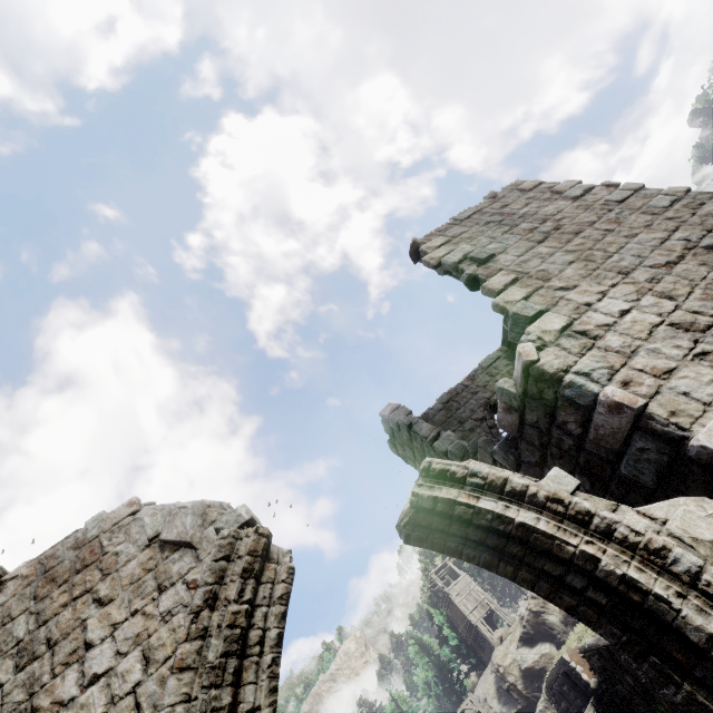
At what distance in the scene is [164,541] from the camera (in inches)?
153

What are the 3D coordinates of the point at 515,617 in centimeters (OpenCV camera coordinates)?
(1374, 2261, 3086)

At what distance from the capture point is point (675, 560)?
2.62 m

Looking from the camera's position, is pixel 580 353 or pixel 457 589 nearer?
pixel 580 353

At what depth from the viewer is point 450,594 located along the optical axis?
37.3 meters

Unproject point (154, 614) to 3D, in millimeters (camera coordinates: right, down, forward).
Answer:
(-1913, 2440, 3373)

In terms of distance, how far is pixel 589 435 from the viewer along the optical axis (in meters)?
4.40

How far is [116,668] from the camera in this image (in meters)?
3.10

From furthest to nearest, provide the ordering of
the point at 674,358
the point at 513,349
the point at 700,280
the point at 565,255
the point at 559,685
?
the point at 559,685
the point at 513,349
the point at 565,255
the point at 700,280
the point at 674,358

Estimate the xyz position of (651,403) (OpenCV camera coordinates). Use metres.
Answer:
(3.14, 0.50, 3.79)

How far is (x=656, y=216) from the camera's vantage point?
6559 millimetres

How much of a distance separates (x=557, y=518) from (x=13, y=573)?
5.79 m

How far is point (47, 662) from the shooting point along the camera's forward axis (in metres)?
3.27

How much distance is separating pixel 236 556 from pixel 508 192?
9.68m

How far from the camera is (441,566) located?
134 feet

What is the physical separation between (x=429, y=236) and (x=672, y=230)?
4305 millimetres

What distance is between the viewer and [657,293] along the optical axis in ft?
16.5

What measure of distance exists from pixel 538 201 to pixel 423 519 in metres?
7.85

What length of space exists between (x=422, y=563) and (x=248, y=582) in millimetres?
55884

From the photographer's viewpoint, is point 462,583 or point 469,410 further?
point 462,583

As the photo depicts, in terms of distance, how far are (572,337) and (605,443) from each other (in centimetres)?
141

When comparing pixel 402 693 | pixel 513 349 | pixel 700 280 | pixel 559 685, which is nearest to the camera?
pixel 700 280
